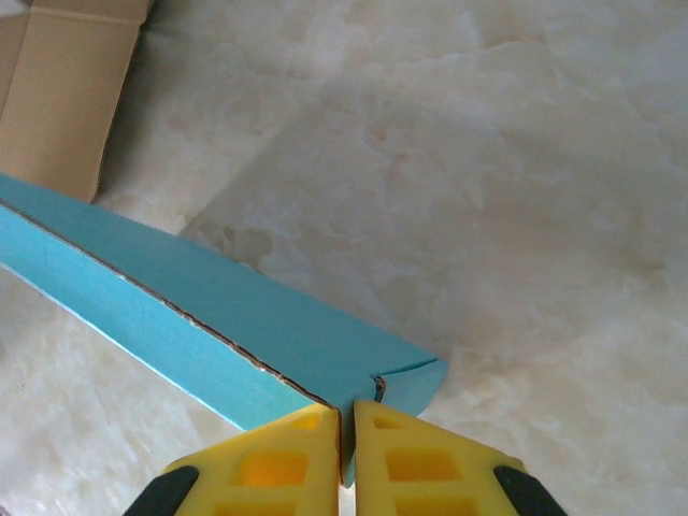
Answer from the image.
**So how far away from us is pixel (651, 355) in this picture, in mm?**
190

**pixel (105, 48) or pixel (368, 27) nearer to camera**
pixel (368, 27)

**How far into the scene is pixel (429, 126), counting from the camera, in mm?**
240

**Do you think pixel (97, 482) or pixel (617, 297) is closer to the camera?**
pixel (617, 297)

